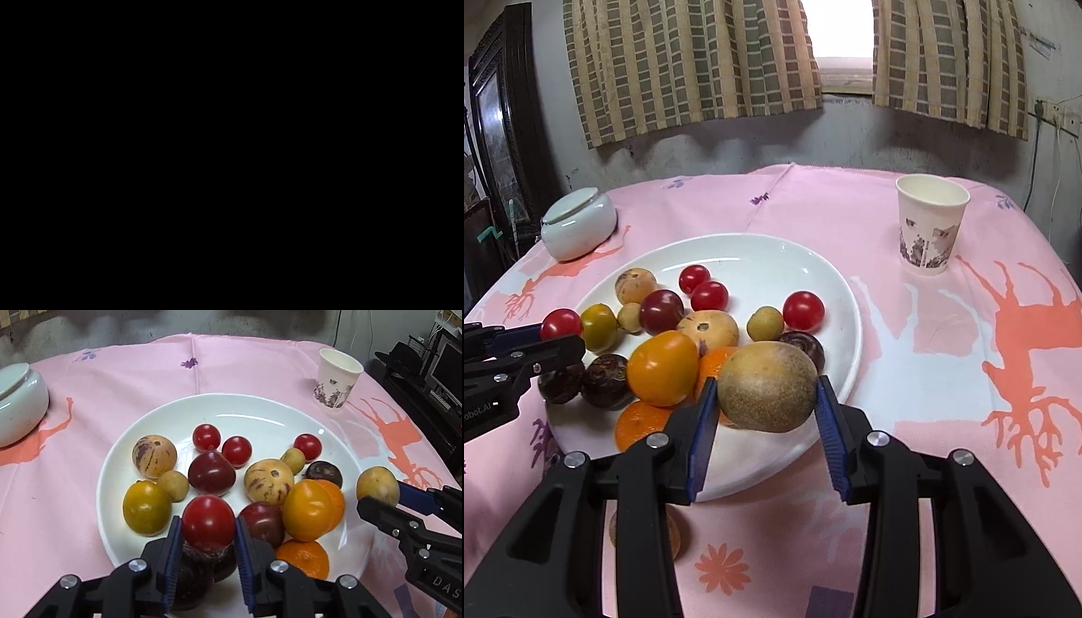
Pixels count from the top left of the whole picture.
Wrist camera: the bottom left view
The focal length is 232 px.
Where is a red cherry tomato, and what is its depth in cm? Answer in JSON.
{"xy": [207, 523], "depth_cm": 10.5}
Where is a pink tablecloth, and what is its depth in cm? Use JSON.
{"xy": [56, 420], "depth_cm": 27.8}
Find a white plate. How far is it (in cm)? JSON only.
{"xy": [117, 465], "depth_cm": 20.1}
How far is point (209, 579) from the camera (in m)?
0.121
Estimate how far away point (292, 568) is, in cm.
7.4
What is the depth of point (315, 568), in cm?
13.4
